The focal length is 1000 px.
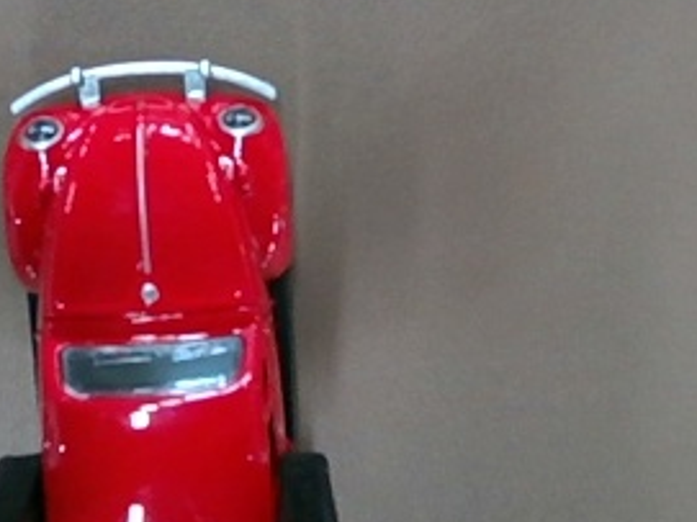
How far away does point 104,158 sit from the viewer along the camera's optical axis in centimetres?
13.7

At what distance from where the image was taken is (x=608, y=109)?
0.585ft

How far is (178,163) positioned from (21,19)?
1.77 inches

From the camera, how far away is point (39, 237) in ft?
0.469

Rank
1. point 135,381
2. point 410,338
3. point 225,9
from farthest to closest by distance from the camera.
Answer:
point 410,338 → point 225,9 → point 135,381

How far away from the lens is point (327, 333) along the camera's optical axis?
181mm

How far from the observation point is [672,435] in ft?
0.643

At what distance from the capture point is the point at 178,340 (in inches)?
5.46

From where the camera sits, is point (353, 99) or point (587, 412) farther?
point (587, 412)

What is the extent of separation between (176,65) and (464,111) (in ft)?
0.165

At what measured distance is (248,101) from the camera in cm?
15.1

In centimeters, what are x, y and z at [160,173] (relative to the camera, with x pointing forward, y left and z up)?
(13.8, 2.6, 1.2)

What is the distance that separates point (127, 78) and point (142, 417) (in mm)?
58

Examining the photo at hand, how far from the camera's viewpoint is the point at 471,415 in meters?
0.189

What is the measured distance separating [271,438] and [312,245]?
39mm

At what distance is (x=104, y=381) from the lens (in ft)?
0.449

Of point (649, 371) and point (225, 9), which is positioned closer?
point (225, 9)

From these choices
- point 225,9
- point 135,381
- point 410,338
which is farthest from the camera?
point 410,338

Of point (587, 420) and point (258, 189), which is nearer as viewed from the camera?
point (258, 189)

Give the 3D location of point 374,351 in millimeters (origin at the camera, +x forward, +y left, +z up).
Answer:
(183, -4, -16)

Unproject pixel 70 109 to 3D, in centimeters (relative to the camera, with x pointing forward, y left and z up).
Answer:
(14.3, 4.1, 2.2)

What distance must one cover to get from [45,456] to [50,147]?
0.044 metres
